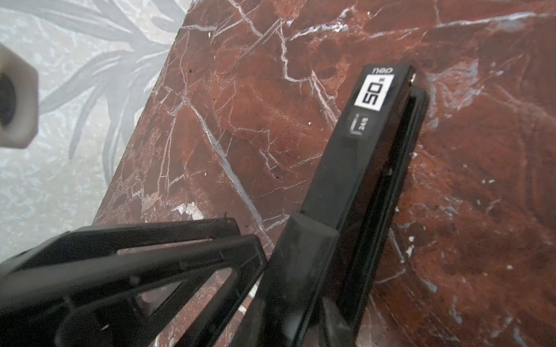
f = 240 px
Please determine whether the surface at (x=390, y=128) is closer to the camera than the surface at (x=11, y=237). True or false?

true

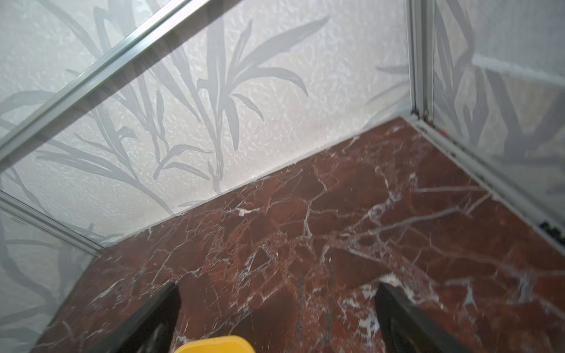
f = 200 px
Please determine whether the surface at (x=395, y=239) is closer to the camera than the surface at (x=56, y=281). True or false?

true

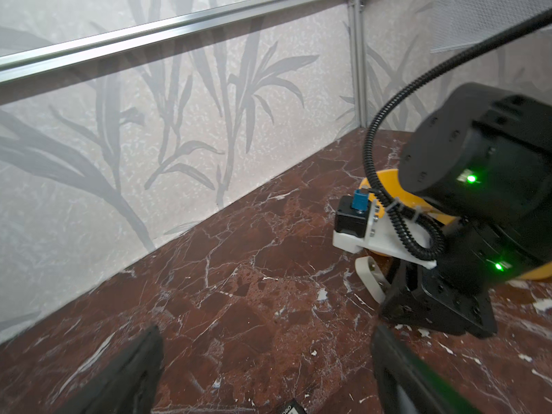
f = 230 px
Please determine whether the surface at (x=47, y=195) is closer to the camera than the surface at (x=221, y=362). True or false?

false

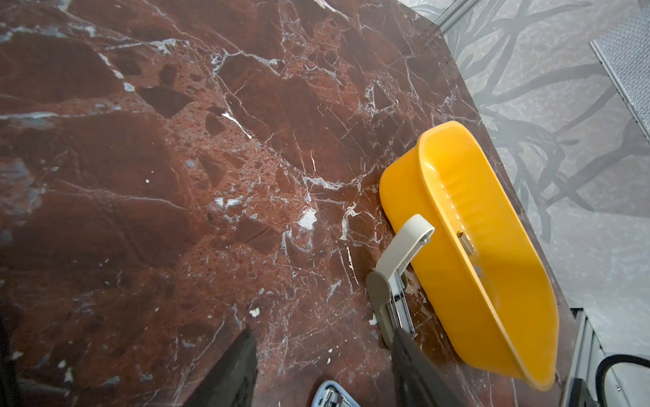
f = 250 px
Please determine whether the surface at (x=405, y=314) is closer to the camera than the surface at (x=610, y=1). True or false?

true

